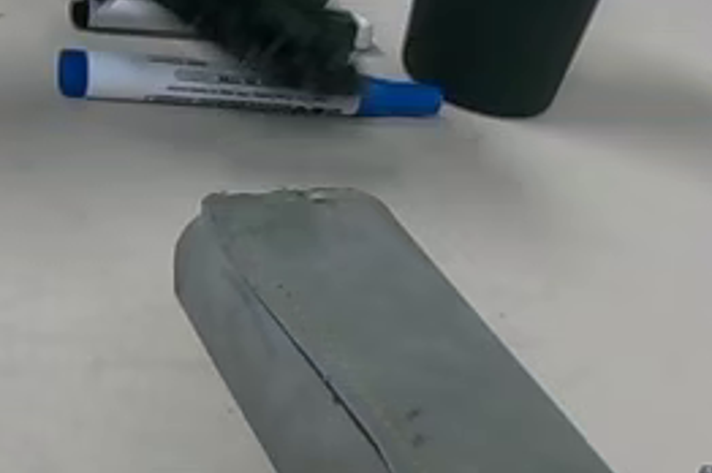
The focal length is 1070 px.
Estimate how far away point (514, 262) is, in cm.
29.7
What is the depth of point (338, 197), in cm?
24.3
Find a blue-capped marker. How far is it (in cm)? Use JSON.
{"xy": [91, 74], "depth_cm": 30.2}
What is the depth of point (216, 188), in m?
0.285
